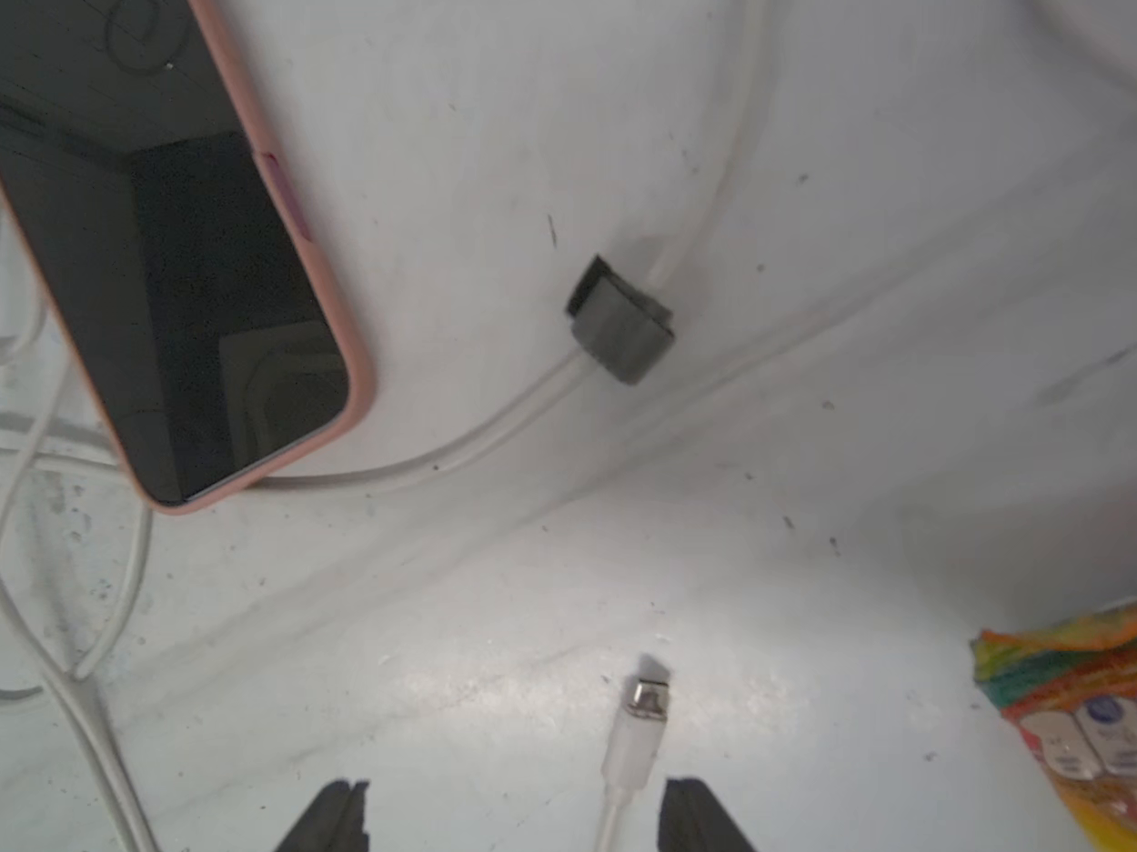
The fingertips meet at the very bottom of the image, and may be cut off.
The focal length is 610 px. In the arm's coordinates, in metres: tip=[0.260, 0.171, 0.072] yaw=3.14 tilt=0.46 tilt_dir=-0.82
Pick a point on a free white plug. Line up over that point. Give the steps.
Free white plug: at (639, 731)
Where the gripper would land: (595, 657)
Offset right in the image ~ 0.012 m
Offset up in the image ~ -0.015 m
Image right, in the arm's axes = (cos(yaw), sin(yaw)) = (cos(3.14), sin(3.14)) = (-1.000, 0.002)
Image up, in the arm's axes = (-sin(yaw), cos(yaw)) = (-0.002, -1.000)
Move = offset right * image right + offset up * image up = 0.012 * (-1.000, 0.002) + (-0.015) * (-0.002, -1.000) = (-0.012, 0.015) m
Target = tip + move = (0.260, 0.171) + (-0.012, 0.015) = (0.248, 0.186) m
Length of the move = sqrt((-0.012)**2 + 0.015**2) = 0.019 m
Lined up before the move (within 0.02 m)? 0.019 < 0.02, so yes
